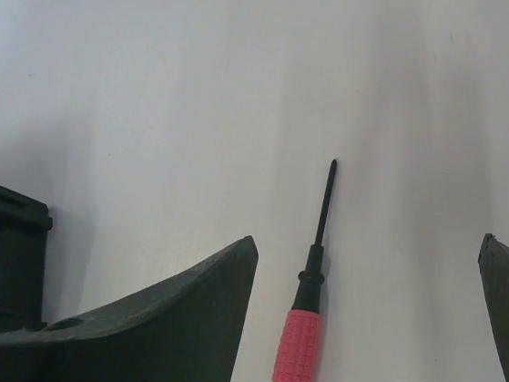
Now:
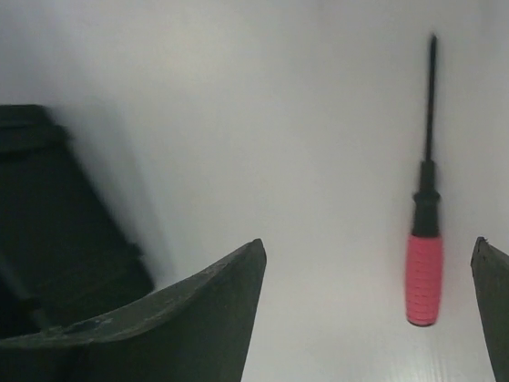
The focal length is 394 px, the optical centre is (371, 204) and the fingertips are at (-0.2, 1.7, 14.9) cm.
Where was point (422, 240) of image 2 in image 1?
[305, 313]
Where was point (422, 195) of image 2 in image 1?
[308, 273]
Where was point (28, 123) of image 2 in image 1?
[29, 203]
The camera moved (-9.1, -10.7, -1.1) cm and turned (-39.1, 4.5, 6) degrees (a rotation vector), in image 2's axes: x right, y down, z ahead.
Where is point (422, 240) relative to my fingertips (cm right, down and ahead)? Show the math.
Match in image 1: (305, 313)
Lens distortion: small
Corrected for the turn = (305, 313) rotated by (39.1, -4.5, -6) degrees = (265, 40)
Shift in y = 40 - 240 = -200 px
Pixels from centre = 40 - 204 = -164 px
Depth = (focal length × move down - pixels from centre × move ahead) / shift = (394 × (-10.7) - (-164) × (-1.1)) / (-200) = (-4215.8 - 180.4) / (-200) = -4396.2 / (-200) = 22.0 cm
Right of the camera = (x - centre x) × depth / focal length = (422 - 371) × 22.0 / 394 = 2.8 cm
Down from the camera = (y - centre y) × depth / focal length = (240 - 204) × 22.0 / 394 = 2.0 cm
From the fingertips = (right, down, depth) - fingertips = (2.8, 2.0, 22.0) - (-0.2, 1.7, 14.9) = (3.0, 0.3, 7.1) cm
Between the fingers? no
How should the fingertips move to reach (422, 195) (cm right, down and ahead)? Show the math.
Match in image 1: (308, 273)
Lens distortion: small
Corrected for the turn = (308, 273) rotated by (39.1, -4.5, -6) degrees = (258, -7)
Shift in y = -7 - 195 = -202 px
Pixels from centre = -7 - 204 = -211 px
Depth = (focal length × move down - pixels from centre × move ahead) / shift = (394 × (-10.7) - (-211) × (-1.1)) / (-202) = (-4215.8 - 232.1) / (-202) = -4447.9 / (-202) = 22.0 cm
Right of the camera = (x - centre x) × depth / focal length = (422 - 371) × 22.0 / 394 = 2.8 cm
Down from the camera = (y - centre y) × depth / focal length = (195 - 204) × 22.0 / 394 = -0.5 cm
From the fingertips = (right, down, depth) - fingertips = (2.8, -0.5, 22.0) - (-0.2, 1.7, 14.9) = (3.0, -2.2, 7.1) cm
Between the fingers? no
